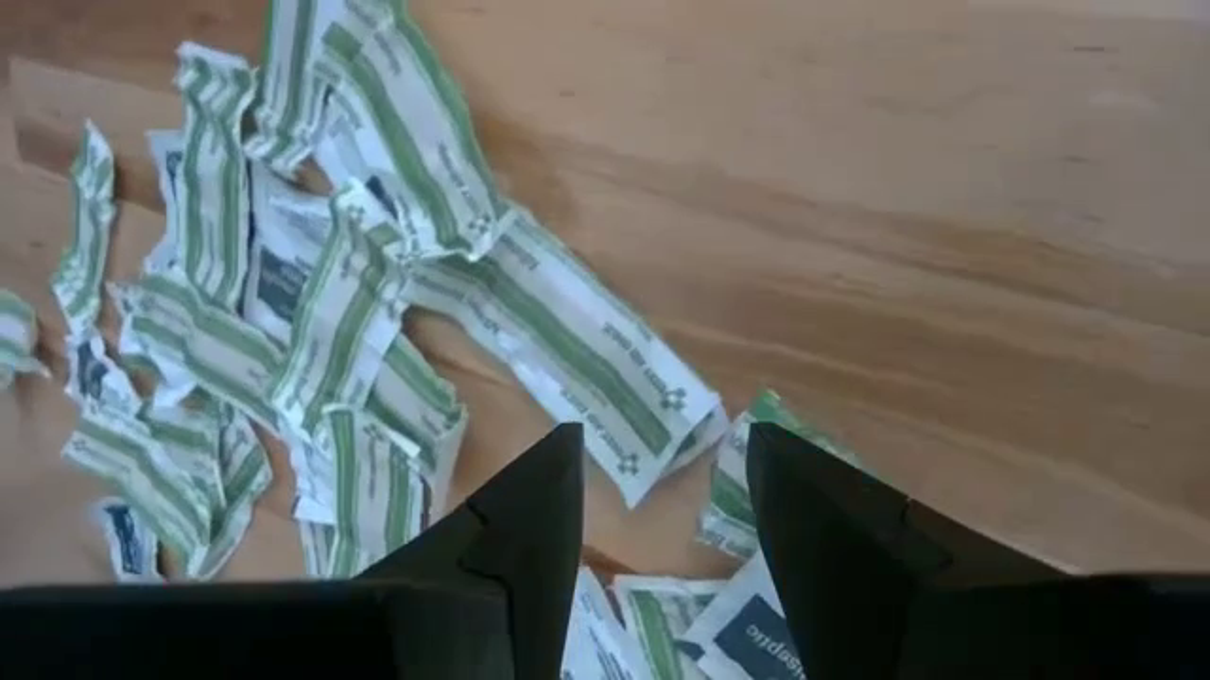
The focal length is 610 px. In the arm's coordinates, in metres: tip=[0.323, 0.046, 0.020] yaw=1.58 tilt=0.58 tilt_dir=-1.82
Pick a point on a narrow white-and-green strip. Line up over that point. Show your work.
Narrow white-and-green strip: at (78, 274)
Spot straight below the gripper: (725, 407)
Offset right in the image ≈ -0.299 m
Offset up in the image ≈ 0.012 m
Image right, in the arm's axes = (cos(yaw), sin(yaw)) = (cos(1.58), sin(1.58)) = (-0.009, 1.000)
Image up, in the arm's axes = (-sin(yaw), cos(yaw)) = (-1.000, -0.009)
Move = offset right × image right + offset up × image up = -0.299 × (-0.009, 1.000) + 0.012 × (-1.000, -0.009) = (-0.009, -0.299) m
New position = tip + move = (0.323, 0.046) + (-0.009, -0.299) = (0.314, -0.253) m
Length of the move = √((-0.009)² + (-0.299)²) = 0.299 m
Lined up to begin with (within 0.02 m)? 0.299 ≥ 0.02, so no
